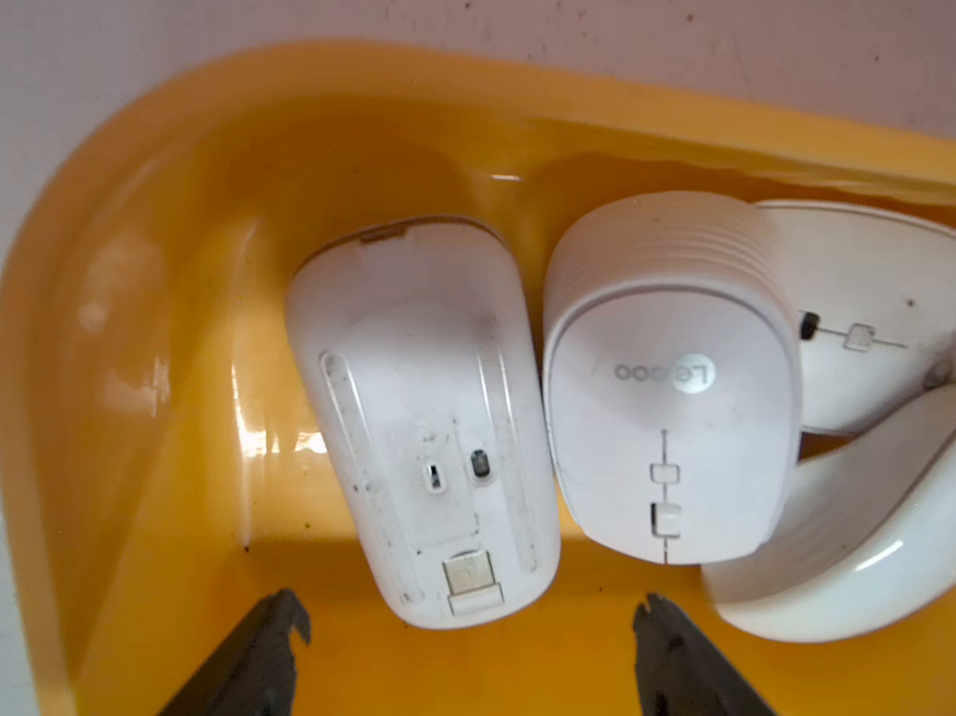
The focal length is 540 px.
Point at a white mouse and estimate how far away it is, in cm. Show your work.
Position in the image: (904, 506)
Opposite edges: (852, 441), (939, 595)
Apparent size = √((939 - 852)² + (595 - 441)²) = 177 px
Real size ≈ 4.6 cm
Distance from the camera = focal length × real size / apparent size = 540 × 4.6 / 177 = 14.0 cm
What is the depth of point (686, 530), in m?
0.136
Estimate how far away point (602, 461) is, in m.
0.131
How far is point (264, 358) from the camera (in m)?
0.143
